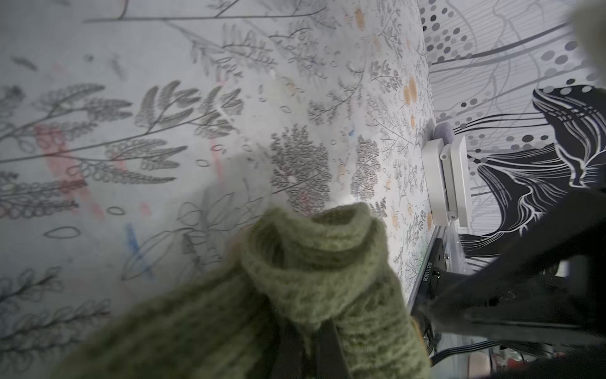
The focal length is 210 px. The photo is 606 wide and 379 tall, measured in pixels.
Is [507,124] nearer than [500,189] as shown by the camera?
Yes

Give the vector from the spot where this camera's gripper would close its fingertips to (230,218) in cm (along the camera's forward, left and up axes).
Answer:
(0.9, 3.7, 3.8)

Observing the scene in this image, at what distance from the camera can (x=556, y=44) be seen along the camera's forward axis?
0.379 meters

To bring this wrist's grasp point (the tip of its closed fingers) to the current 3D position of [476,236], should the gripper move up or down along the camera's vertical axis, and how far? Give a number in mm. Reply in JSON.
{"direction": "down", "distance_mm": 62}

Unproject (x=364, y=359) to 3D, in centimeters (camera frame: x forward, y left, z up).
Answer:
(8.7, -2.4, -6.4)

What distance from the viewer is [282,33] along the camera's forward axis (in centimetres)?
13.7

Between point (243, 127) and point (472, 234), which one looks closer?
point (243, 127)

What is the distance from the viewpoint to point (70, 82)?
0.067 m

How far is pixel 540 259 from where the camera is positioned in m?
0.084

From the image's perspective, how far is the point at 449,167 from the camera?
0.355 meters

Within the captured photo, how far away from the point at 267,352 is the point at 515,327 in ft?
0.367

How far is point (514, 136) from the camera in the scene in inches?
17.75

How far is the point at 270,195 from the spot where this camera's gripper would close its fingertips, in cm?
5.9

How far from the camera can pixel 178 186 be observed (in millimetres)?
88

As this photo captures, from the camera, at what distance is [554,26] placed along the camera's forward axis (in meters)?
0.374

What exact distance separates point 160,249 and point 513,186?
0.657 metres

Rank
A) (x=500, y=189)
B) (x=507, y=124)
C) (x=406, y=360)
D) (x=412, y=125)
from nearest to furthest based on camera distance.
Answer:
1. (x=406, y=360)
2. (x=412, y=125)
3. (x=507, y=124)
4. (x=500, y=189)

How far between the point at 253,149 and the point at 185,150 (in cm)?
3.5

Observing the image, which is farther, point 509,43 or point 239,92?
point 509,43

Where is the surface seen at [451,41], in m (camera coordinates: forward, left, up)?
(0.460, -0.312, 0.301)

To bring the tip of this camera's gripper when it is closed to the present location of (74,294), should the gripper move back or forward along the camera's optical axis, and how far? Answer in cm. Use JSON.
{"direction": "back", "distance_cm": 3.0}

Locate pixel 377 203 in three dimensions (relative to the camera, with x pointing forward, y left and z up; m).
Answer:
(0.227, -0.075, -0.012)

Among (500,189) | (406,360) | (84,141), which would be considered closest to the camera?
(84,141)

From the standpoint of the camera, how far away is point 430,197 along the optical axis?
0.385m

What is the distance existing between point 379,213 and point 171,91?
0.205 metres

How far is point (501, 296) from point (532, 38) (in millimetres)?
534

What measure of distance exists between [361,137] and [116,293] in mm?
198
